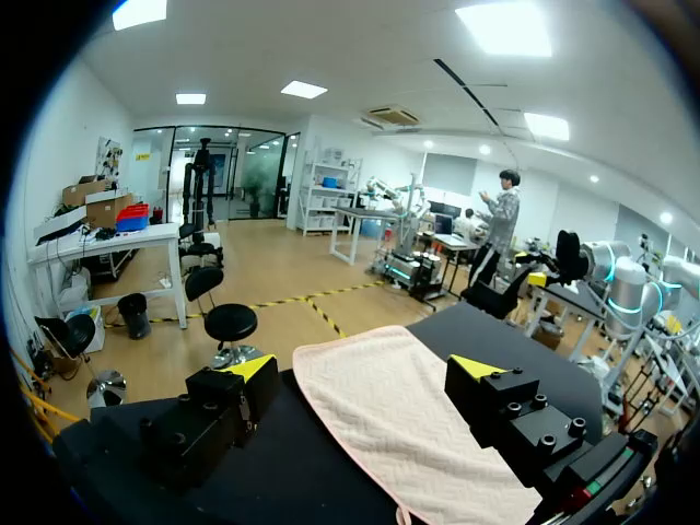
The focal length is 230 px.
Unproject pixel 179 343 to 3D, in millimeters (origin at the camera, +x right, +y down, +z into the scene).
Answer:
(-1192, 489, 1147)

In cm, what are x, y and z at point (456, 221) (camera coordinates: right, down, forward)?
(165.8, -83.3, 363.4)

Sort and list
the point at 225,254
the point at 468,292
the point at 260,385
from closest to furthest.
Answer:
the point at 260,385
the point at 468,292
the point at 225,254

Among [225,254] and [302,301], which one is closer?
[302,301]

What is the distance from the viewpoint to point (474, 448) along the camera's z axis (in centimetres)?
26.8

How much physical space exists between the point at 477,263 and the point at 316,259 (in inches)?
75.81

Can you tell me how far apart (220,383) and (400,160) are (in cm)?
489.8

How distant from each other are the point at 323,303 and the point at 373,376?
1.654 m

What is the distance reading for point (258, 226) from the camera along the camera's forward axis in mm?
3928

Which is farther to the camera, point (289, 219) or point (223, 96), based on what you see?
point (289, 219)

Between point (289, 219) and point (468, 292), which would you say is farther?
point (289, 219)

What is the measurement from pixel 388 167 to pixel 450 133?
60.78 inches

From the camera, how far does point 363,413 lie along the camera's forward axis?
1.065 feet

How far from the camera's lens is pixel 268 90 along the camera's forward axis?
7.483ft

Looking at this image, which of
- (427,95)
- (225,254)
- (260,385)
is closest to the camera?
(260,385)

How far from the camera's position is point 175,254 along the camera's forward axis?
1.108m

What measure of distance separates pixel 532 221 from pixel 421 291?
9.182 ft

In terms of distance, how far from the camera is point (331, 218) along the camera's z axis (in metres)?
4.033

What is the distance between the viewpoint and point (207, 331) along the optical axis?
942mm

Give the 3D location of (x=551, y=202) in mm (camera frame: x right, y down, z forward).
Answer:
(3398, -1194, 2901)

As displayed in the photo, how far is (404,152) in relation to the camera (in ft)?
13.981

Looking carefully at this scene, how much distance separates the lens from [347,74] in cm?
188.9

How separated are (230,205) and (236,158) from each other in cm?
95.3
